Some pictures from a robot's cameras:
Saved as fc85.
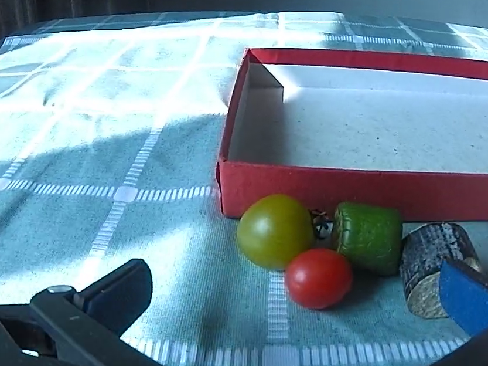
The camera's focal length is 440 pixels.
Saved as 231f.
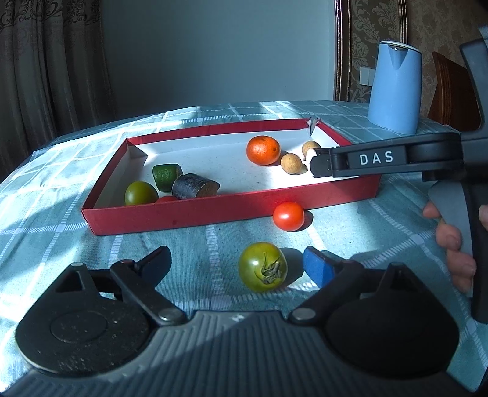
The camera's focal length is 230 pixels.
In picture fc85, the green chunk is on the right.
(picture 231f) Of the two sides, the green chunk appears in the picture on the left.
